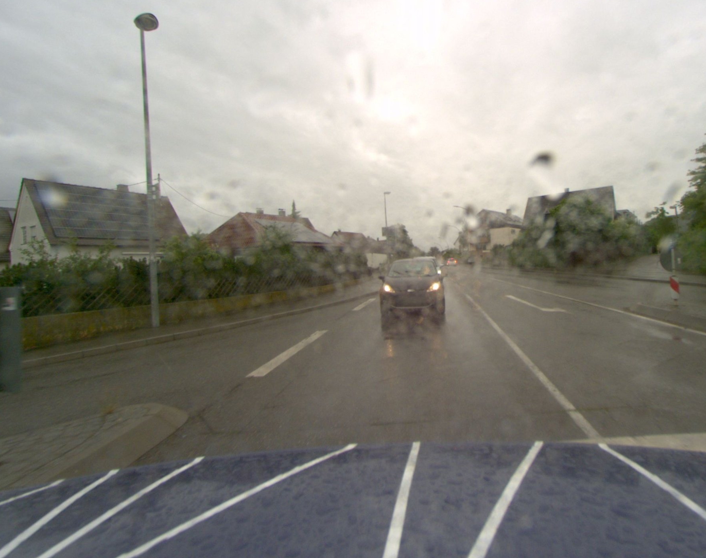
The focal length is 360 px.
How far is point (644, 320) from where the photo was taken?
707 centimetres

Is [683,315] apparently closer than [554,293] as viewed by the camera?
Yes

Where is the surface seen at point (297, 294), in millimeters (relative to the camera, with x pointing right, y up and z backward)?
(-1901, -556, -14433)

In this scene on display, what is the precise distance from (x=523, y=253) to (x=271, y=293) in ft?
90.2

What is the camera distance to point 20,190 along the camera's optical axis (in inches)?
1192

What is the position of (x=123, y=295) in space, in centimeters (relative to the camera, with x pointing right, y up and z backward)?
(-565, -37, -1052)

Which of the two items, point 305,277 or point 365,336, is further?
point 305,277

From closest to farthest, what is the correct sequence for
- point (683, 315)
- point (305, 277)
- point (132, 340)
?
point (683, 315)
point (132, 340)
point (305, 277)

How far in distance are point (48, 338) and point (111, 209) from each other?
26.6 meters

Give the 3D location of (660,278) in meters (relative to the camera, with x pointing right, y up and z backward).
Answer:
(6.86, -0.01, -6.97)

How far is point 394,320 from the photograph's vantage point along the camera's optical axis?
8962mm

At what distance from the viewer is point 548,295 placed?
40.2ft

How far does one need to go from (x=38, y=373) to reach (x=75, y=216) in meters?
26.9

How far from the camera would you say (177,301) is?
1132cm

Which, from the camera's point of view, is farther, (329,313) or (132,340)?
(329,313)

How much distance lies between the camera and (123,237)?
31.3 m

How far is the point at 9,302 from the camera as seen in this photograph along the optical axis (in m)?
9.50

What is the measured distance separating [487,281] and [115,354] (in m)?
16.9

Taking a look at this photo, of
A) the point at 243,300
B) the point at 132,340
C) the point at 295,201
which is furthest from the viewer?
the point at 295,201

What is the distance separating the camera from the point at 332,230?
80.6 metres

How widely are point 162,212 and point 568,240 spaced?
3445 cm

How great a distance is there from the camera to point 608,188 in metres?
38.0

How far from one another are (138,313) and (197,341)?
2.29 meters
